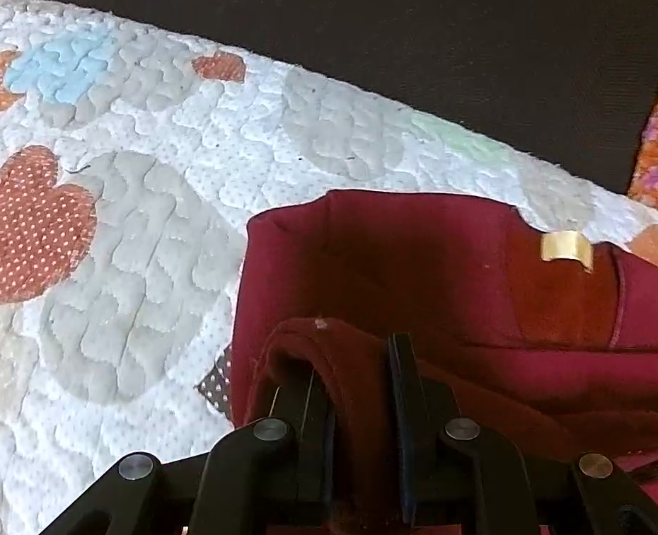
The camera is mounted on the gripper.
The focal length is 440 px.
Input: Would you say the point at column 204, row 340 is behind the point at column 21, row 34, depth-wise, from the camera's view?
Output: No.
Input: Find the depth of the point at column 224, row 53. Use inches. Leave out the unit.
Output: 11
Input: How much distance separates the camera from the point at column 269, row 239? Use inches. Leave out the unit.
Output: 8
Input: If I'm looking through this camera, how far away is the point at column 531, row 10? Use inches. Leave out the unit.
Output: 9
Input: depth from camera for the point at column 325, row 101
Use inches. Leave out the unit.
Output: 11
Input: Work out how far the point at column 183, row 238 is from the camera's viewpoint. Use inches. Leave out the unit.
Output: 9
Input: how far away is the point at column 21, row 34 from the point at column 531, row 10
Use inches. Leave out the unit.
Output: 15
